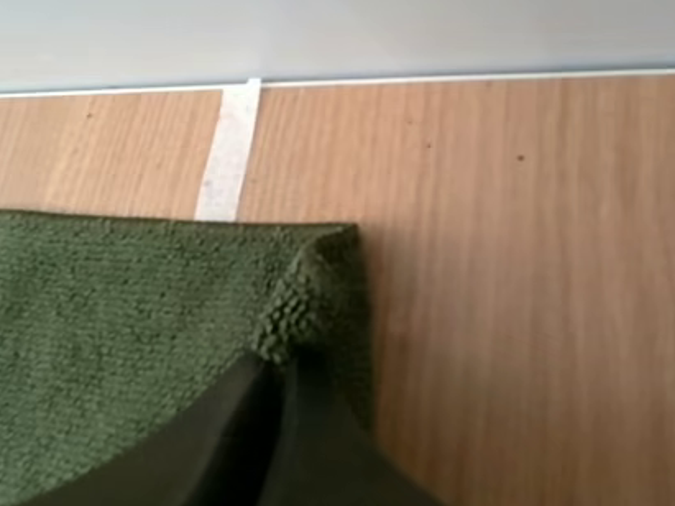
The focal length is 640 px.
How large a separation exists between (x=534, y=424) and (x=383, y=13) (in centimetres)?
8.4

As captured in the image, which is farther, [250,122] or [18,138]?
[18,138]

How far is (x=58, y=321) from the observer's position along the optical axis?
0.17 metres

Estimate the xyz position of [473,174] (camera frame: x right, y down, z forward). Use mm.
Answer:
(29, -17, 135)

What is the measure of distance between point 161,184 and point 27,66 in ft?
0.18

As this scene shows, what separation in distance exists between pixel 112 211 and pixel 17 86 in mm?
58

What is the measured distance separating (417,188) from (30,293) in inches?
4.33

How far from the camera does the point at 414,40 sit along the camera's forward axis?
0.13 m

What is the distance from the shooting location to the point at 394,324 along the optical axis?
135 millimetres

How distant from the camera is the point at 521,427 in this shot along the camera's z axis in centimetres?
12.1

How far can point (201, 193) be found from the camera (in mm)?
162

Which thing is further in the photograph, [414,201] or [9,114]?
[9,114]

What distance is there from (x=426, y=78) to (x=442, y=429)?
0.08m

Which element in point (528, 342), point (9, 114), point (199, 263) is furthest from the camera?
point (9, 114)

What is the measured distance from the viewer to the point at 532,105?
0.437 feet

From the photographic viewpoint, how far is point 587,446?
11.5 cm

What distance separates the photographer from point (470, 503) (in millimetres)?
121

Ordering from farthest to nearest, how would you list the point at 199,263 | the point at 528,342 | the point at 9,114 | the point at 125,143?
the point at 9,114 > the point at 125,143 > the point at 199,263 > the point at 528,342

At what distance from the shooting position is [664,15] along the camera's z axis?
10.8 cm

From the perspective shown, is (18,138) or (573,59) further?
(18,138)

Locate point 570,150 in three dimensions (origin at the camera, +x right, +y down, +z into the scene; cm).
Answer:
(4.8, -2.1, 12.8)

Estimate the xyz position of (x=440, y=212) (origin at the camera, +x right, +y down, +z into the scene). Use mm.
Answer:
(22, -9, 136)

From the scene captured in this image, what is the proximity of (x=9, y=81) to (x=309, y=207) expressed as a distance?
0.11 metres
